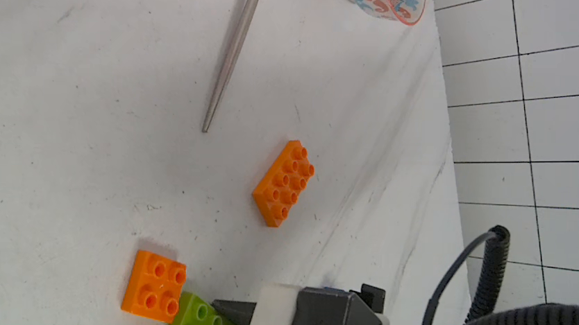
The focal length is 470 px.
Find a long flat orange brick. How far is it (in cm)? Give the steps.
Pixel: (284, 183)
Opposite edges: (262, 216), (306, 150)
Span in the image = sqrt((306 - 262)^2 + (216 - 150)^2) = 79 px
Physical span: about 6.3 cm
Distance from the camera = focal length * physical span / span in the image = 470 * 6.3 / 79 = 37.5 cm
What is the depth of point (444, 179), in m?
0.650
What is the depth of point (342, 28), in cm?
46.9
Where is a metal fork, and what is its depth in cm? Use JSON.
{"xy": [244, 16], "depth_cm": 34.6}
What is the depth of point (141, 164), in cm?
27.5
